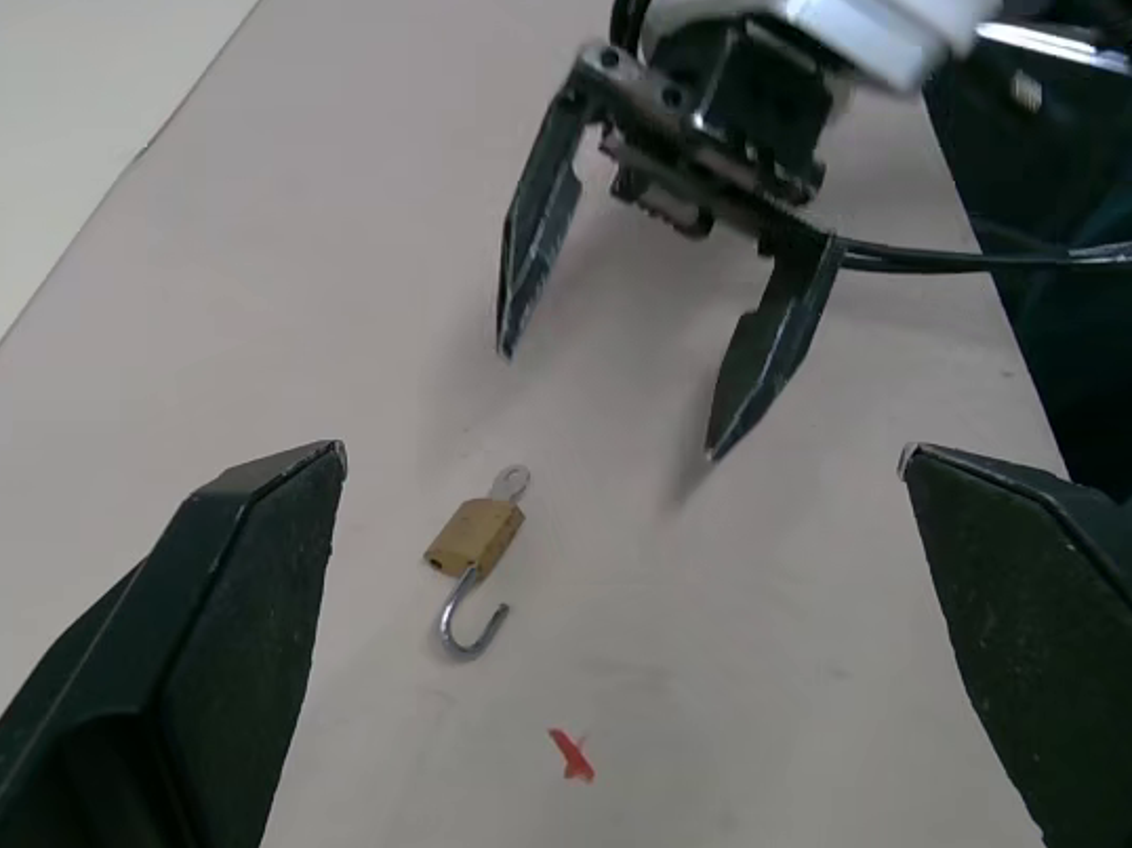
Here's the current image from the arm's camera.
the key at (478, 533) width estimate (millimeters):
18
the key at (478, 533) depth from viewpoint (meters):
0.24
